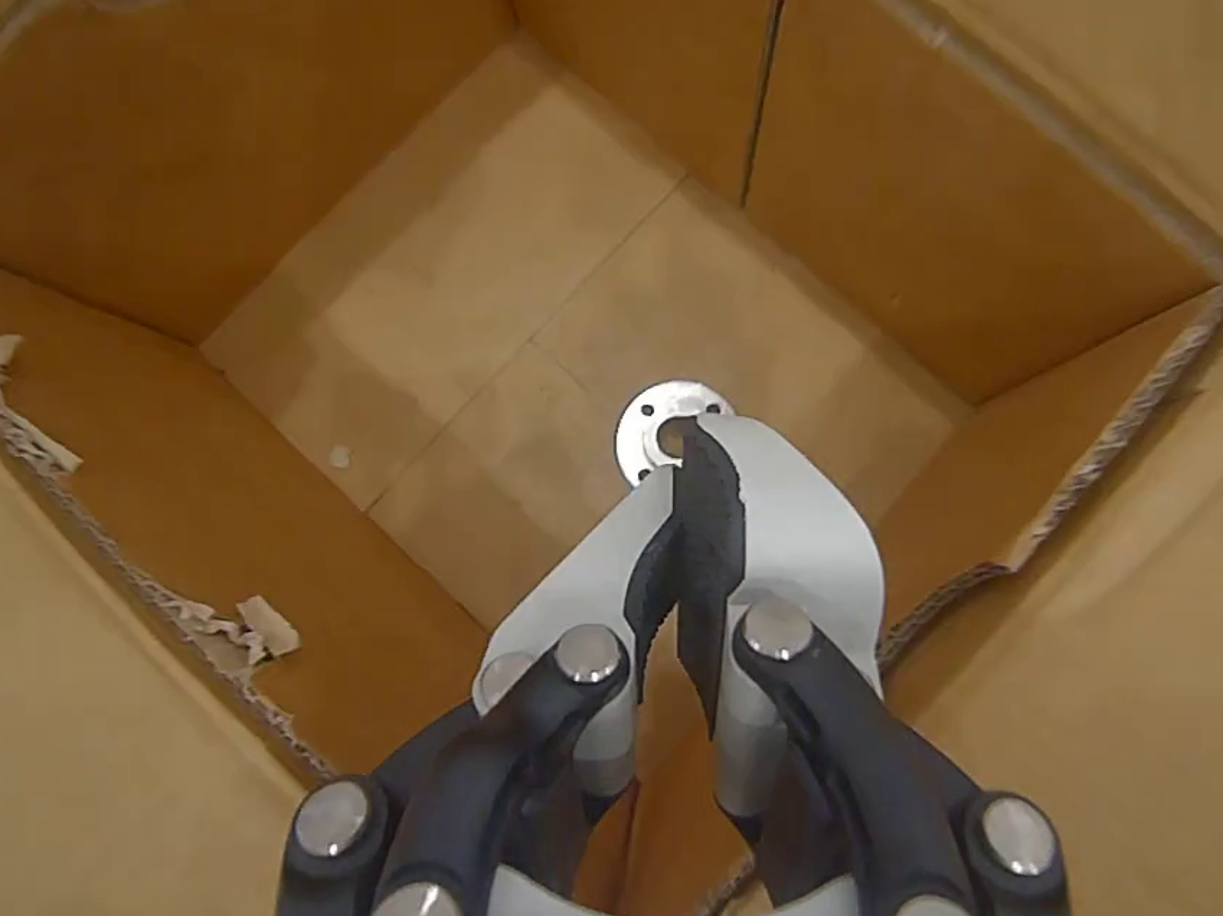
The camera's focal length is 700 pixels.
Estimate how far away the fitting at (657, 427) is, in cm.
31.1
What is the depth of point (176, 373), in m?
0.27
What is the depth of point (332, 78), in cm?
27.3
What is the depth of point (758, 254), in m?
0.32
